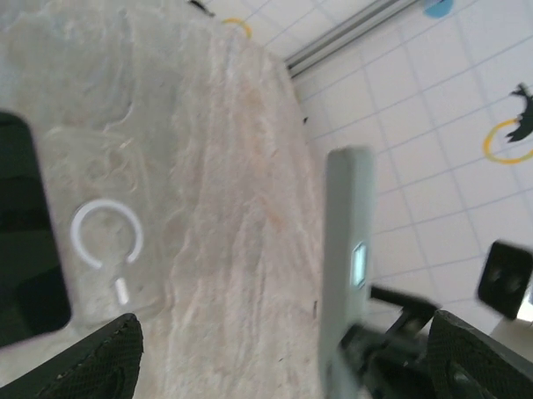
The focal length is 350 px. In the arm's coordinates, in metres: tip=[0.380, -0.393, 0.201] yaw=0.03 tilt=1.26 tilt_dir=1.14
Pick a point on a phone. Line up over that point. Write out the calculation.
Phone: at (33, 296)
Where the gripper would land: (9, 376)
Offset right in the picture ≈ -0.006 m (as if seen from straight overhead; perspective puts the point's pixel right of the landing spot)
Offset up in the picture ≈ 0.042 m
Picture right, in the arm's axes = (cos(yaw), sin(yaw)) = (cos(0.03), sin(0.03)) = (1.000, 0.030)
Picture up, in the arm's axes = (-sin(yaw), cos(yaw)) = (-0.030, 1.000)
Move = offset right × picture right + offset up × picture up = -0.006 × (1.000, 0.030) + 0.042 × (-0.030, 1.000) = (-0.007, 0.042) m
Target = tip + move = (0.380, -0.393) + (-0.007, 0.042) = (0.373, -0.351) m
Distance to move = √((-0.007)² + 0.042²) = 0.043 m
Lined up already (within 0.02 m)? 0.043 ≥ 0.02, so no
